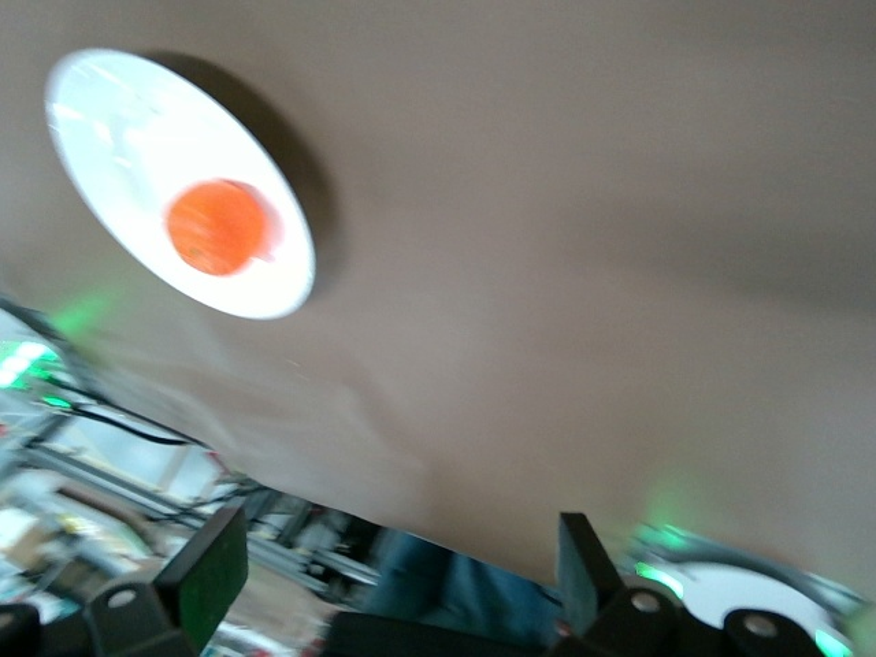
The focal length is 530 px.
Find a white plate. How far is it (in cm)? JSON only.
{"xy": [138, 136], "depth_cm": 40.2}
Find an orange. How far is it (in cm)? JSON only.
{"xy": [216, 222], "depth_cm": 38.3}
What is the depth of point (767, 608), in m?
0.485
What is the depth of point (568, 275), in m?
0.355
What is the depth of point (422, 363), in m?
0.482
